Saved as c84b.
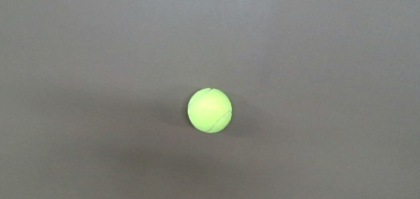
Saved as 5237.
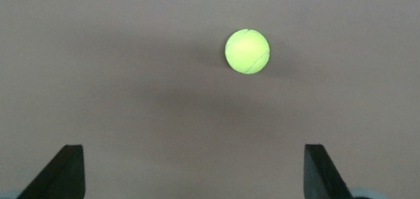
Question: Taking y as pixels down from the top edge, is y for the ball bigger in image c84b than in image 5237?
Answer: yes

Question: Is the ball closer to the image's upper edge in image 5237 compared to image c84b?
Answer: yes

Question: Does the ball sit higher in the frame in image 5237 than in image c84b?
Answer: yes

